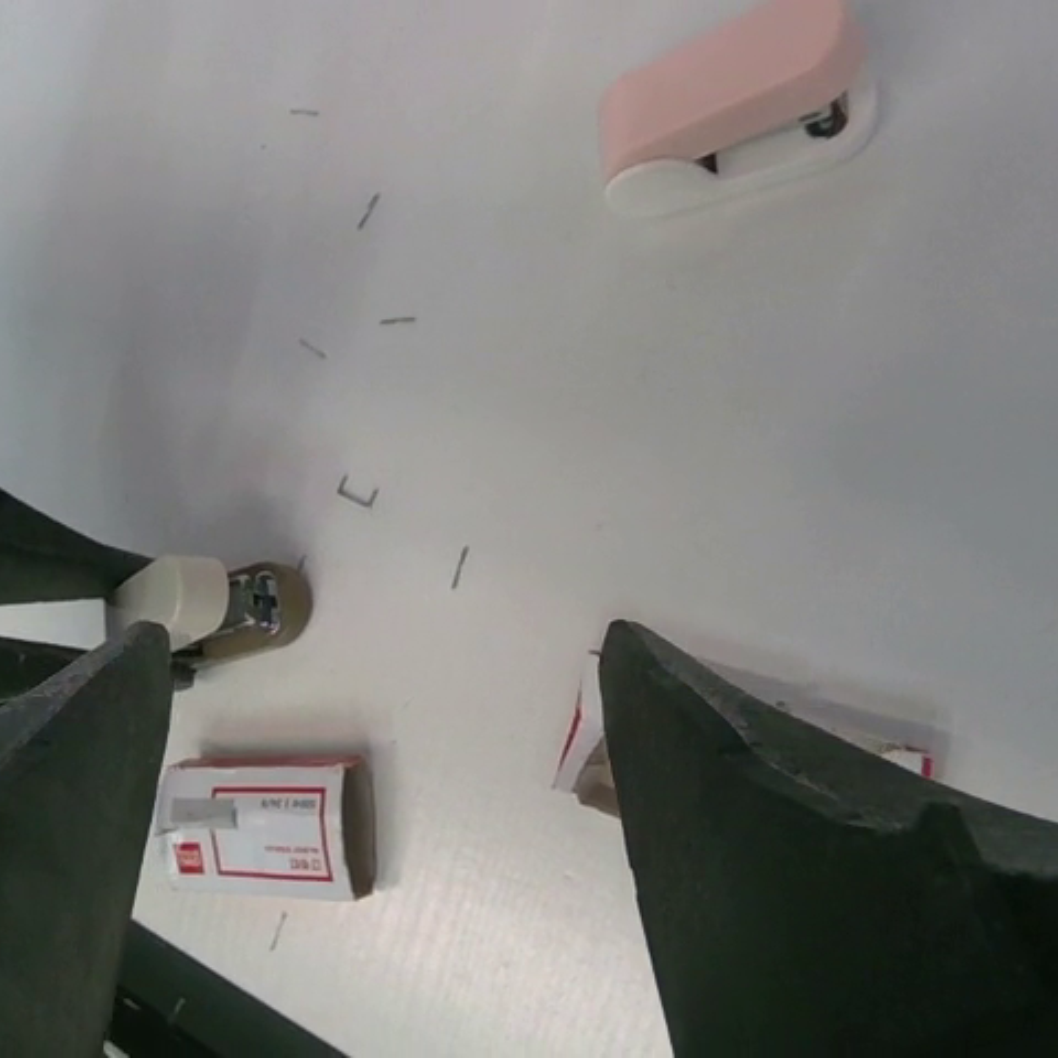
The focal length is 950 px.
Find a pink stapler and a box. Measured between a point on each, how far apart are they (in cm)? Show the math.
Pink stapler: pixel (741, 111), depth ≈ 21.5 cm
Box: pixel (261, 821), depth ≈ 27.4 cm
Difference across the image ≈ 21.5 cm
Depth difference = 27.4 - 21.5 = 5.9 cm
Straight-line distance = √(difference across the image² + depth difference²) = √(21.5² + 5.9²) = 22.3 cm
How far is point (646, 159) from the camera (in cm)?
23.3
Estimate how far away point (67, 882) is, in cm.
10.0
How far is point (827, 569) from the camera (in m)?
0.222
